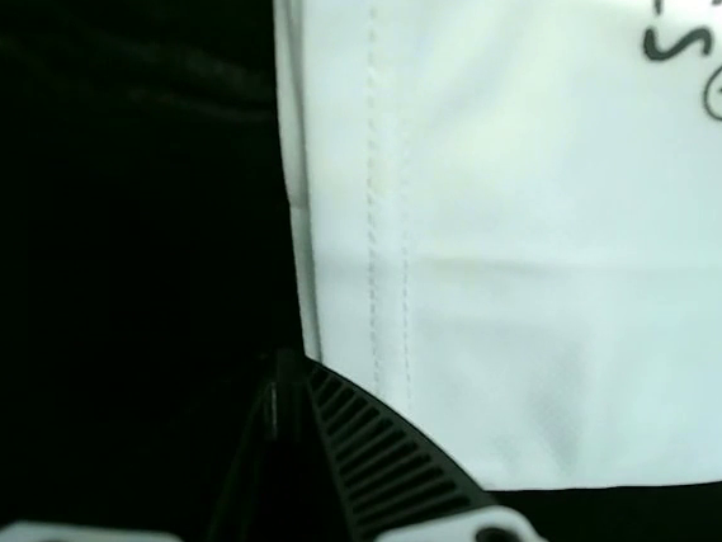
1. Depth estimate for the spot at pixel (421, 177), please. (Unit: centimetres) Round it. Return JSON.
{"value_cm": 12}
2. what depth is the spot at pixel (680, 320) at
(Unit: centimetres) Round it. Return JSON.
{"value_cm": 14}
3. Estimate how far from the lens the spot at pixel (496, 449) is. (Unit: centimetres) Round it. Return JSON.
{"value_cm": 15}
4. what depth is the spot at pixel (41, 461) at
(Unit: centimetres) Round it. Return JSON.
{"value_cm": 14}
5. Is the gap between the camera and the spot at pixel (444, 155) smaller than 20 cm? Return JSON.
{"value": true}
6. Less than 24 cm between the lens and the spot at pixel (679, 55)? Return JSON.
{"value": true}
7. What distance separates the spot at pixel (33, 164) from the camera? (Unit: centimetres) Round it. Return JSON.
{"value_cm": 11}
